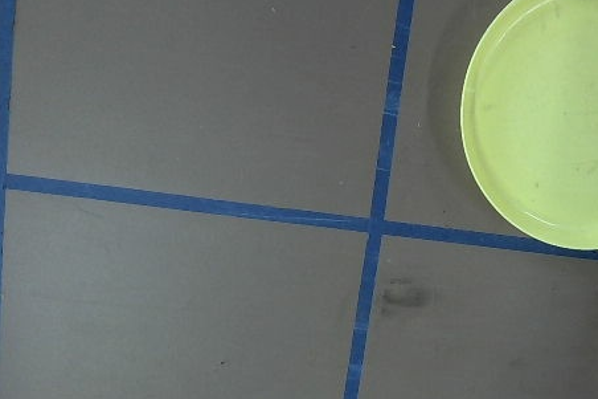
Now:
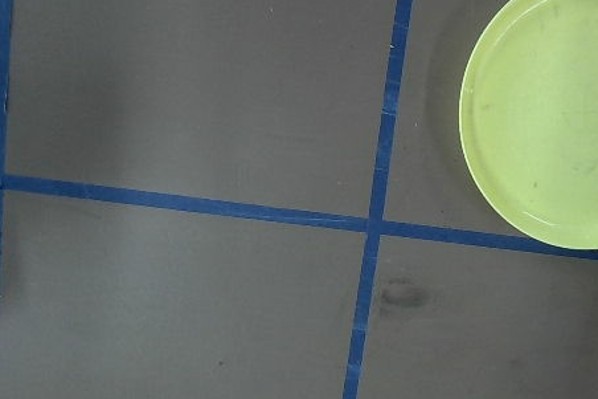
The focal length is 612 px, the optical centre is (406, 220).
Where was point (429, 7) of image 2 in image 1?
[431, 7]
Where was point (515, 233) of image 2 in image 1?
[516, 234]
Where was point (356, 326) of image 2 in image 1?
[357, 326]
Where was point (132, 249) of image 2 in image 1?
[134, 249]
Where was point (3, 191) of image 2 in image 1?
[5, 190]
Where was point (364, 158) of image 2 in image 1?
[366, 158]
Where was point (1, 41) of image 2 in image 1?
[4, 41]
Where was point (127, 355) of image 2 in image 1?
[129, 355]
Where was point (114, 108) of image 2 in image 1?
[116, 107]
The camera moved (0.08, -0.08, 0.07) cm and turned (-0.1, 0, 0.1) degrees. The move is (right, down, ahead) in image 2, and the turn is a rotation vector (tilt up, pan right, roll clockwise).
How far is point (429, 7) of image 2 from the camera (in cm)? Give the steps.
Match in image 1: (431, 7)
Lens distortion: small
Without the rotation = (431, 7) rotated by (0.1, 0, -0.1) degrees = (431, 6)
Disparity in x = 431 - 429 = 2 px, too small to triangulate
Depth: about 39.8 cm
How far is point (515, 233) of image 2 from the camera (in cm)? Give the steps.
Match in image 1: (516, 234)
Lens distortion: small
Without the rotation = (516, 234) rotated by (0.1, 0, -0.1) degrees = (516, 233)
Disparity in x = 516 - 515 = 1 px, too small to triangulate
Depth: about 43.2 cm
